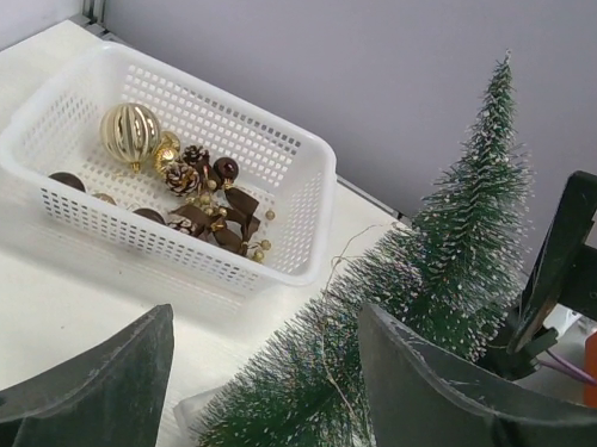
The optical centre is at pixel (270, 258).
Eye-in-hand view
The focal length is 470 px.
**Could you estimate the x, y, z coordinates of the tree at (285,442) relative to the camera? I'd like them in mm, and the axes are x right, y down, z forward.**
(10, 121, 305)

